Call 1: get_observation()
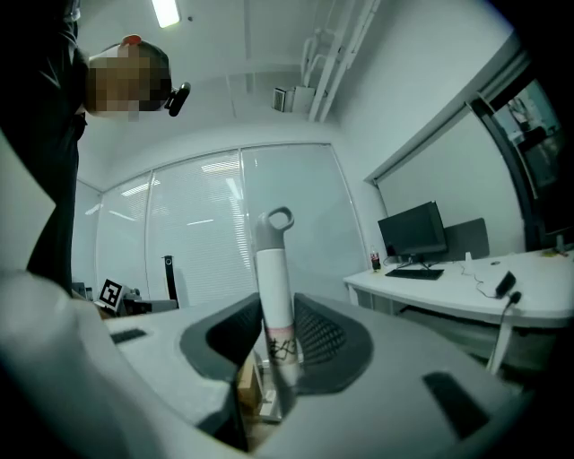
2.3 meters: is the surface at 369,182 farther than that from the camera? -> nope
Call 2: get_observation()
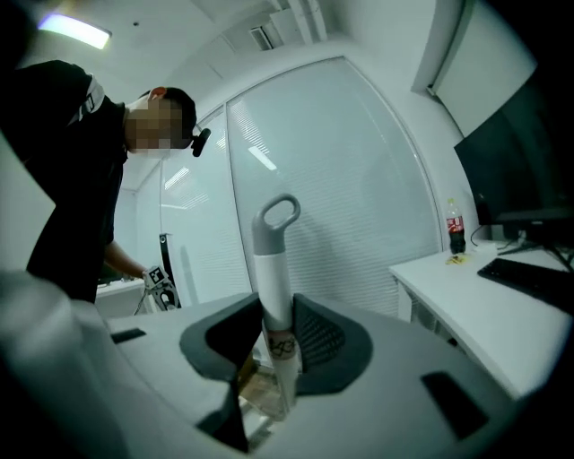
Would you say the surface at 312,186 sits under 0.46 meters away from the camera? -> nope
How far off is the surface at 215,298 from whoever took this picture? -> about 0.97 meters
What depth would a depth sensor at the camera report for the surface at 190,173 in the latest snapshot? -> about 1.06 meters
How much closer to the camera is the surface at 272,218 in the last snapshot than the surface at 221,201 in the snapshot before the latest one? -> 0.45 meters
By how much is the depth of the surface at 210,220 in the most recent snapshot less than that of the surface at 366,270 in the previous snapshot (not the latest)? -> 0.24 meters
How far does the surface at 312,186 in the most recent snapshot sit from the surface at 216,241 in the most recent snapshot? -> about 0.77 meters
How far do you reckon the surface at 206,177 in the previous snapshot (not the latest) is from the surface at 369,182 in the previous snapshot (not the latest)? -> about 1.88 meters
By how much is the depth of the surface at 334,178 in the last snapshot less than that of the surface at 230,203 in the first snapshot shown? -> 0.58 meters
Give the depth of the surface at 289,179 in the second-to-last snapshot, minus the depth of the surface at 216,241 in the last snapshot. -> 0.42 meters
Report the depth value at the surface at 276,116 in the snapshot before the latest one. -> about 1.54 meters
